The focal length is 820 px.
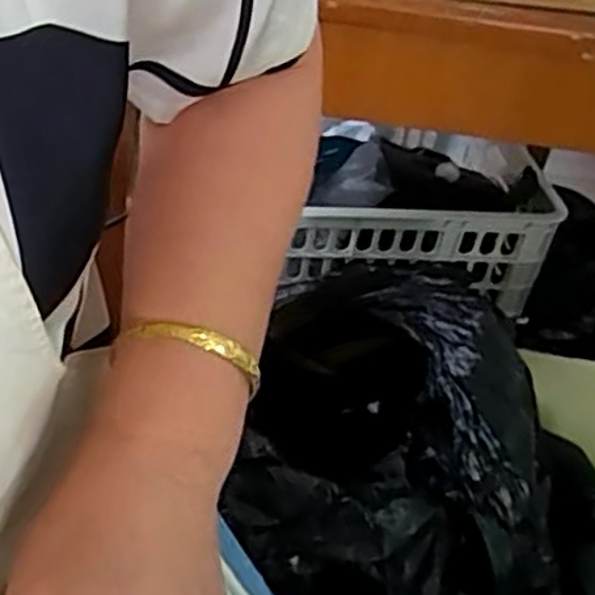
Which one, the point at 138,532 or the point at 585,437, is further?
the point at 585,437

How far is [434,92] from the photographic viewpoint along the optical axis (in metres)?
0.662

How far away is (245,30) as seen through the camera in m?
0.309

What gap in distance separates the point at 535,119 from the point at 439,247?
320 millimetres

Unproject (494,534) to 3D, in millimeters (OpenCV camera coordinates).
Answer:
(149, 178, 660)

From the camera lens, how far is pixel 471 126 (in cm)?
68.6

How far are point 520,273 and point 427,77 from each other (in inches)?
17.25

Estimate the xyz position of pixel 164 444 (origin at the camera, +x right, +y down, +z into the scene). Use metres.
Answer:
(-0.047, 0.051, 0.288)

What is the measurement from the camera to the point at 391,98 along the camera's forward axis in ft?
2.236

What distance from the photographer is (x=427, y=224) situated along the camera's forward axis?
956 mm

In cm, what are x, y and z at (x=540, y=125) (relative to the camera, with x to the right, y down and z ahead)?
(19.8, -14.2, 67.9)

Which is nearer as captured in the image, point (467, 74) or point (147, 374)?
point (147, 374)

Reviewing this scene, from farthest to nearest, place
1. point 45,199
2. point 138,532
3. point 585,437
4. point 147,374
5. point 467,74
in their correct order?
point 585,437
point 467,74
point 147,374
point 138,532
point 45,199

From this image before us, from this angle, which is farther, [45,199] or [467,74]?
[467,74]

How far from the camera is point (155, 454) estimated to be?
285mm

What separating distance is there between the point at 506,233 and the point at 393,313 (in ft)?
1.005

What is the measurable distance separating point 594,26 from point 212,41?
411 mm

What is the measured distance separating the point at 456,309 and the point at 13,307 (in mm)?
546

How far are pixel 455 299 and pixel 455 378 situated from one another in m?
0.075

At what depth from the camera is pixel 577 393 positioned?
0.845 metres

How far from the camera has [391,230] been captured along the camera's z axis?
965 millimetres

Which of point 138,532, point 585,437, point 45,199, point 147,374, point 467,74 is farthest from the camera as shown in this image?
point 585,437

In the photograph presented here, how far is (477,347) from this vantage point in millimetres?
691
